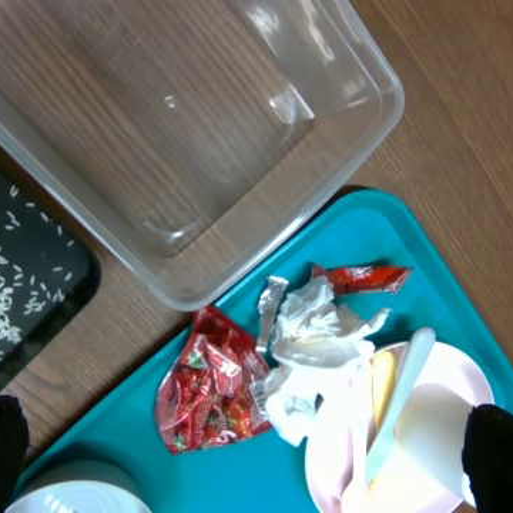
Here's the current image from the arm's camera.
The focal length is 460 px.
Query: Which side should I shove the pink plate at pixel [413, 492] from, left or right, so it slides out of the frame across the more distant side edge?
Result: right
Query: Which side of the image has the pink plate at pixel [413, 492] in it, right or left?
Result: right
